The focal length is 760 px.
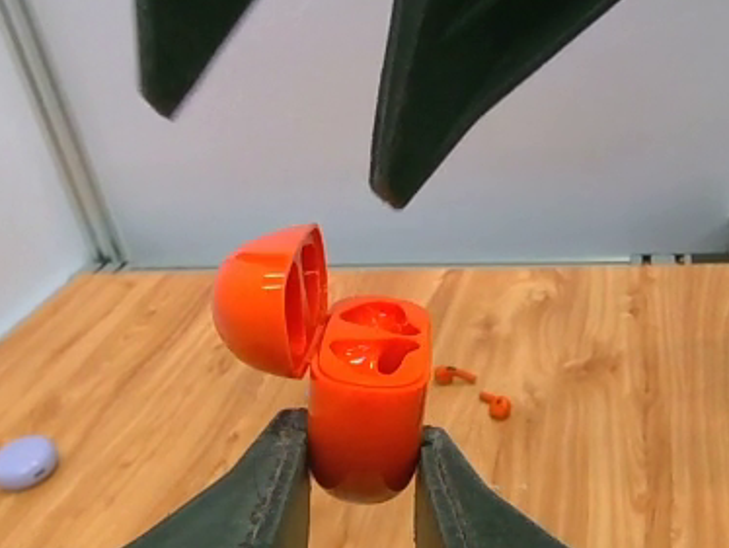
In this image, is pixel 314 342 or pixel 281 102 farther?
pixel 281 102

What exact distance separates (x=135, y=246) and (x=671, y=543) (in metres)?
0.760

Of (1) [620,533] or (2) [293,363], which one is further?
(1) [620,533]

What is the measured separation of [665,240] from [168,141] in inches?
21.94

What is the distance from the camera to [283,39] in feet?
2.609

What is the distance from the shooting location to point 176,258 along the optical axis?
97.3cm

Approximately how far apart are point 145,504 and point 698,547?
1.175 ft

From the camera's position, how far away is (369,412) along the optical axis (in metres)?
0.121

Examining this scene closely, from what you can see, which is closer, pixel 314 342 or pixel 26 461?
pixel 314 342

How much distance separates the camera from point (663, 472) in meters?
0.462

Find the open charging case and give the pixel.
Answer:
[367,402]

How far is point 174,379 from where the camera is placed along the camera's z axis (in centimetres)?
66.2

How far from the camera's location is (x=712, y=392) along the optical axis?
0.521 m

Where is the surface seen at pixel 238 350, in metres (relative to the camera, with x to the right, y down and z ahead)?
(-0.022, 0.013, 0.132)

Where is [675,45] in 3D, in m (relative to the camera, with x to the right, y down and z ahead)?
(0.276, -0.201, 0.689)

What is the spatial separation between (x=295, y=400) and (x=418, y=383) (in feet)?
1.602

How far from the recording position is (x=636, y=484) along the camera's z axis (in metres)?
0.458

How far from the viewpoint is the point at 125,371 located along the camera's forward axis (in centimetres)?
68.8
